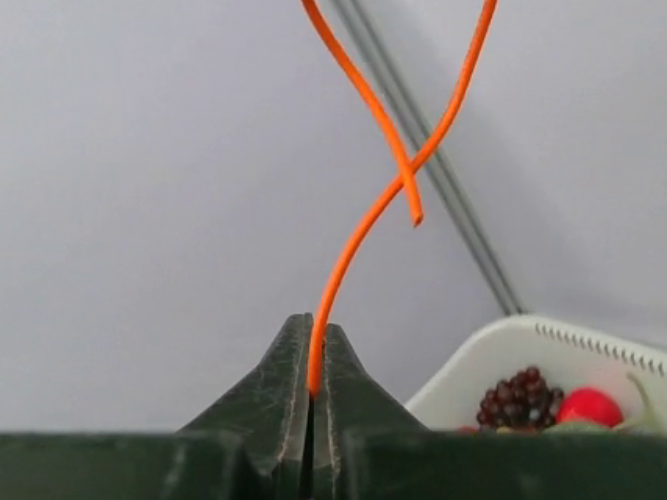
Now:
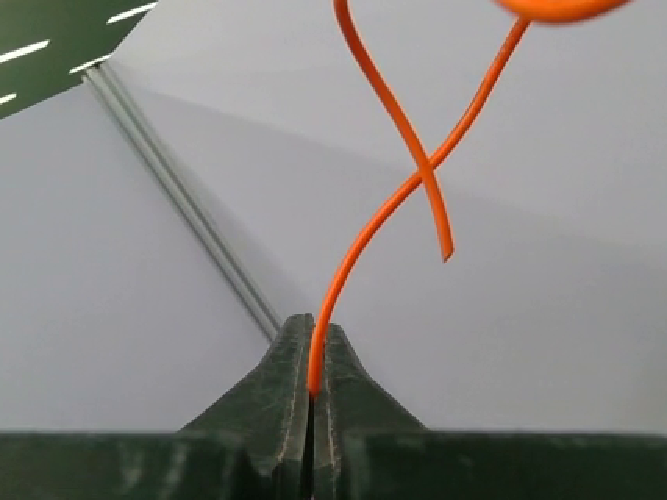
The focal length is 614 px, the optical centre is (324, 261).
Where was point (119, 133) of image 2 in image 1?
out of view
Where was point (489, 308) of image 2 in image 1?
out of view
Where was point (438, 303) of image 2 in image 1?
[605, 64]
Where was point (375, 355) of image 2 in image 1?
[511, 124]
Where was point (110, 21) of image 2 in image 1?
out of view
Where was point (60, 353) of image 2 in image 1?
[169, 95]
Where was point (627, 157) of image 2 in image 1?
out of view
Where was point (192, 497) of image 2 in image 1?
on the gripper
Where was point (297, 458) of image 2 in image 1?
on the gripper
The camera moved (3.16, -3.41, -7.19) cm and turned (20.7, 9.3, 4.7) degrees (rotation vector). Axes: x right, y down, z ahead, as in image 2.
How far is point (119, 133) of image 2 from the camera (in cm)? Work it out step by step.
In image 1: out of view, so can't triangulate
Depth ≈ 92.0 cm
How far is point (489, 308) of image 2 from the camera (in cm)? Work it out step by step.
In image 1: out of view, so can't triangulate
Depth ≈ 74.6 cm
